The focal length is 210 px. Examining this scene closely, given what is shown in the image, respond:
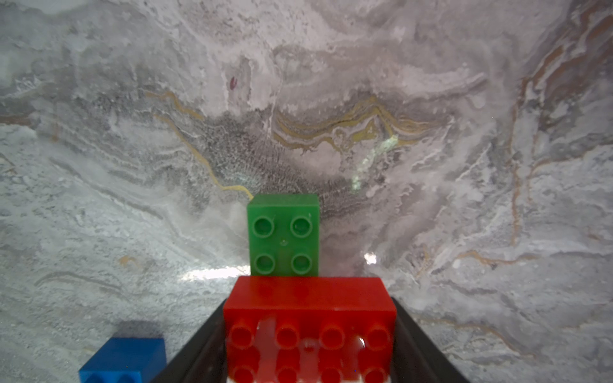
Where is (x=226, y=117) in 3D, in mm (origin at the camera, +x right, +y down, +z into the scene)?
(-39, -32, 104)

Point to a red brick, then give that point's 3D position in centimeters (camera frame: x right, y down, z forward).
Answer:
(310, 335), at (0.1, 5.0, 7.7)

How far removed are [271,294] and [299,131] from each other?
69 millimetres

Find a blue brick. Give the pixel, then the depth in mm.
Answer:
(123, 360), 116 mm

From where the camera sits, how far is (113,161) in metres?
0.108

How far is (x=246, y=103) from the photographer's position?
0.103 metres

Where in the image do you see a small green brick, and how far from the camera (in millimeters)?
(283, 235), 94 millimeters

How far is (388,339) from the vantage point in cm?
7.5

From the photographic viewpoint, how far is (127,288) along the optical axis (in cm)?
12.2

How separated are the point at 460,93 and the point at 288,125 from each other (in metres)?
0.084

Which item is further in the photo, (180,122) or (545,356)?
(545,356)

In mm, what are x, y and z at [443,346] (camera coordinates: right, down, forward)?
(84, 91, 131)

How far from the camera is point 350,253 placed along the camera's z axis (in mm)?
119

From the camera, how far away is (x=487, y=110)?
10.5cm

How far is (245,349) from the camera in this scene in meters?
0.078

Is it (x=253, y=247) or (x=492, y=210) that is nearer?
(x=253, y=247)

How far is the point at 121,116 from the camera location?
10.4 cm

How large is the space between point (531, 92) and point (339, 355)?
14.1cm

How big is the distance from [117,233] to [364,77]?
0.487 ft
